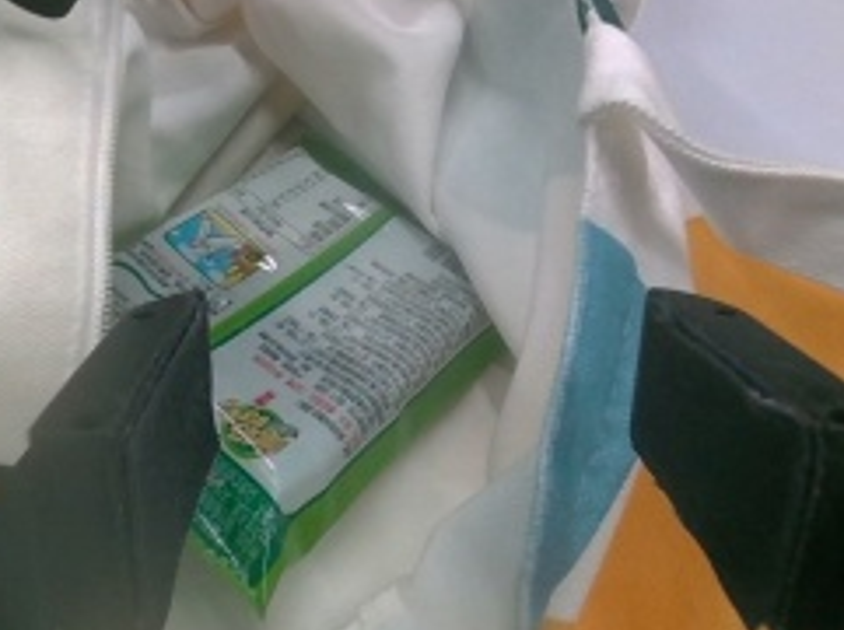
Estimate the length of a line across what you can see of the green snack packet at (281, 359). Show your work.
True span ≈ 9.3 cm
Endpoints: (148, 235), (386, 457)
Span in the image = √((386 - 148)² + (457 - 235)²) = 325 px
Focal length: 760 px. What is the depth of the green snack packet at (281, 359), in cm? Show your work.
Depth = focal length × true span / span in the image = 760 × 9.3 / 325 = 21.7 cm
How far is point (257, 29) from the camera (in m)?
0.245
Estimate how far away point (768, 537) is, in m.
0.074
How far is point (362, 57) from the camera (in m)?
0.236
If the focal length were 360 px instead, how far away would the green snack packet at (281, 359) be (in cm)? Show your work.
Depth = focal length × true span / span in the image = 360 × 9.3 / 325 = 10.3 cm
